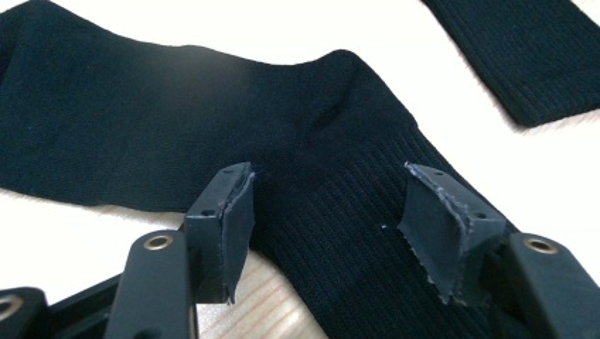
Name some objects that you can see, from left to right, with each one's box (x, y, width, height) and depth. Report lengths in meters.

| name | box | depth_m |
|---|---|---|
| black sock | [0, 1, 488, 337] | 0.122 |
| black sock | [425, 0, 175, 127] | 0.144 |

